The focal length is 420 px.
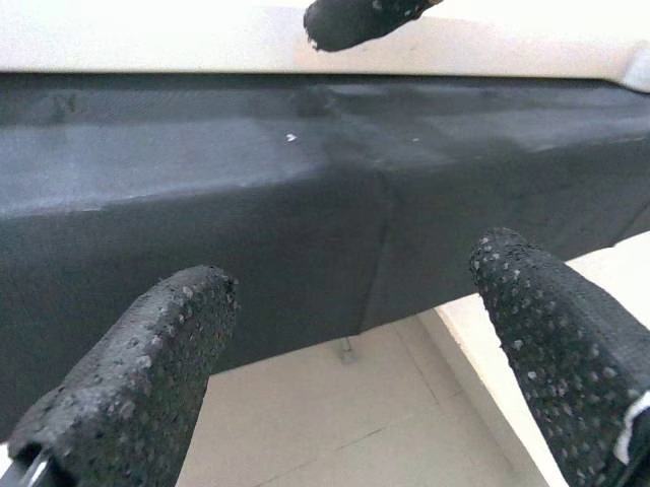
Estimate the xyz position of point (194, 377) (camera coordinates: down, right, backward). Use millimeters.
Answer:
(26, -25, -78)

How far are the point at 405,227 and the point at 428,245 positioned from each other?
2.6 cm

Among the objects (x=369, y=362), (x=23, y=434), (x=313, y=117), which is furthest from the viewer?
(x=369, y=362)

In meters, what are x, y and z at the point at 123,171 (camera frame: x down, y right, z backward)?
(-0.029, -0.084, -0.167)

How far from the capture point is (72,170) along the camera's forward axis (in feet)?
0.532

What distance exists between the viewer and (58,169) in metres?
0.161

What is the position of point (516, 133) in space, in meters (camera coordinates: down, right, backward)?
(-0.068, 0.118, -0.255)

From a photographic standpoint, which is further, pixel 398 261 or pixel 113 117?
pixel 398 261

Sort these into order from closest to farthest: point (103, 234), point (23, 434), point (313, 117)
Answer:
point (23, 434) < point (103, 234) < point (313, 117)

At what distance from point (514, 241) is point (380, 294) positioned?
16.3 centimetres

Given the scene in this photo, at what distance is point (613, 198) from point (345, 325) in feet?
0.752

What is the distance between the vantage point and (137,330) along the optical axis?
0.220ft

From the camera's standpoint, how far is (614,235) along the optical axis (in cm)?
34.7

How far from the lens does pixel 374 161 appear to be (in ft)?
0.677

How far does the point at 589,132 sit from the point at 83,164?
29.9 centimetres

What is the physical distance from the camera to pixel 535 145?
249 millimetres

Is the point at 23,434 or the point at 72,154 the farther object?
the point at 72,154

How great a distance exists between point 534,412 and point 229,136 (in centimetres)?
17.0

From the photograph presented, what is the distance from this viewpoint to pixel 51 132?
0.176m

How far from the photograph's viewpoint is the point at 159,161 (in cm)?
17.6

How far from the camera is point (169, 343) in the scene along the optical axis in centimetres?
6.8

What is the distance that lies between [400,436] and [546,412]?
31.74 inches
